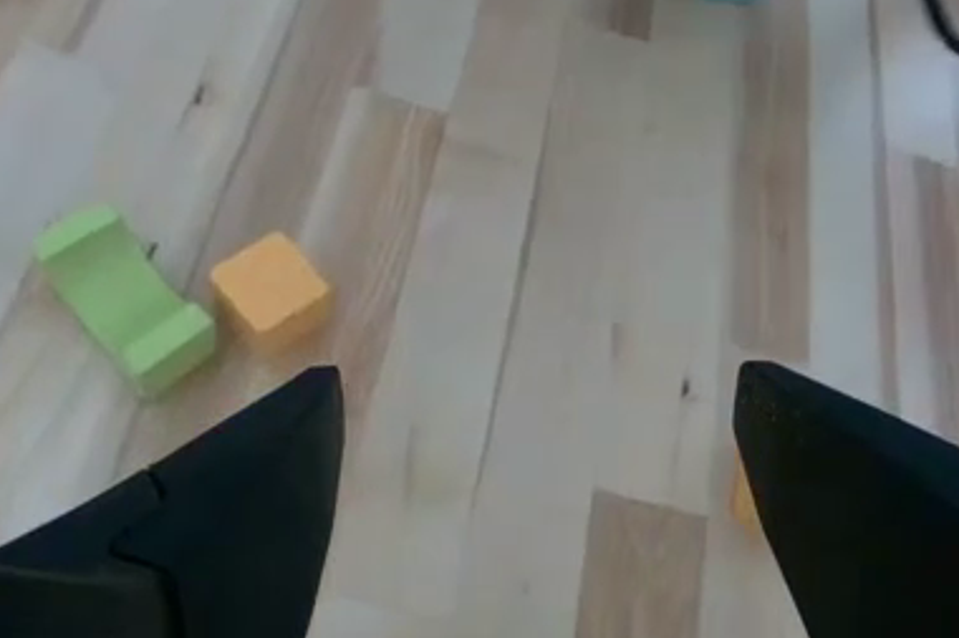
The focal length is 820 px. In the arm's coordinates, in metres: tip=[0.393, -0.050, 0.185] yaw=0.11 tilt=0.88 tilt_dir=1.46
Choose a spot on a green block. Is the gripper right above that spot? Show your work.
Green block: pixel (124, 298)
Spot straight below the gripper: (355, 587)
Offset right in the picture ≈ -0.088 m
Offset up in the picture ≈ 0.090 m
Picture right, in the arm's axes = (cos(yaw), sin(yaw)) = (cos(0.11), sin(0.11)) = (0.994, 0.110)
Picture up, in the arm's axes = (-sin(yaw), cos(yaw)) = (-0.110, 0.994)
Move = offset right · picture right + offset up · picture up = -0.088 · (0.994, 0.110) + 0.090 · (-0.110, 0.994) = (-0.097, 0.080) m
New position = tip + move = (0.393, -0.050) + (-0.097, 0.080) = (0.296, 0.030) m
Distance to move = √((-0.097)² + 0.080²) = 0.126 m
Lined up (within 0.02 m)? 0.126 ≥ 0.02, so no
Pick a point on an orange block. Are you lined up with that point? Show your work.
Orange block: pixel (268, 286)
Spot straight below the gripper: (355, 587)
Offset right in the picture ≈ -0.039 m
Offset up in the picture ≈ 0.091 m
Picture right, in the arm's axes = (cos(yaw), sin(yaw)) = (cos(0.11), sin(0.11)) = (0.994, 0.110)
Picture up, in the arm's axes = (-sin(yaw), cos(yaw)) = (-0.110, 0.994)
Move = offset right · picture right + offset up · picture up = -0.039 · (0.994, 0.110) + 0.091 · (-0.110, 0.994) = (-0.049, 0.086) m
New position = tip + move = (0.393, -0.050) + (-0.049, 0.086) = (0.344, 0.036) m
Distance to move = √((-0.049)² + 0.086²) = 0.099 m
Lined up (within 0.02 m)? 0.099 ≥ 0.02, so no
